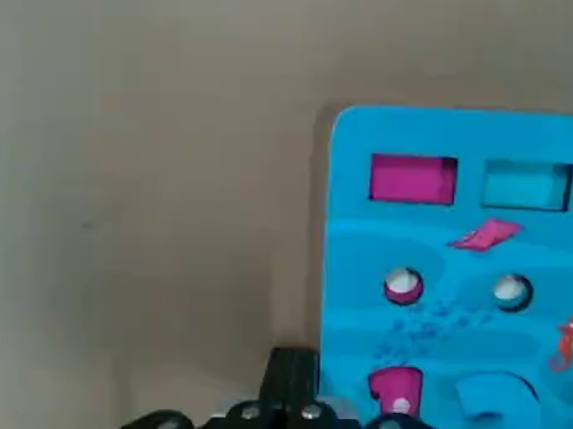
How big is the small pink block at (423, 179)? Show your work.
Real size ≈ 2.4 cm
Opposite edges: (372, 176), (455, 181)
Size in the image = √((455 − 372)² + (181 − 176)²) = 83 px
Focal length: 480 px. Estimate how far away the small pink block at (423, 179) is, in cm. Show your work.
Depth = focal length × real size ÷ size in the image = 480 × 2.4 ÷ 83 = 13.9 cm
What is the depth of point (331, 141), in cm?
13.4
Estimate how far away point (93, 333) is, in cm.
16.1
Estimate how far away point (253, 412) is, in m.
0.108
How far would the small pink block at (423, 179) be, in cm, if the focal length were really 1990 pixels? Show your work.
Depth = focal length × real size ÷ size in the image = 1990 × 2.4 ÷ 83 = 57.5 cm
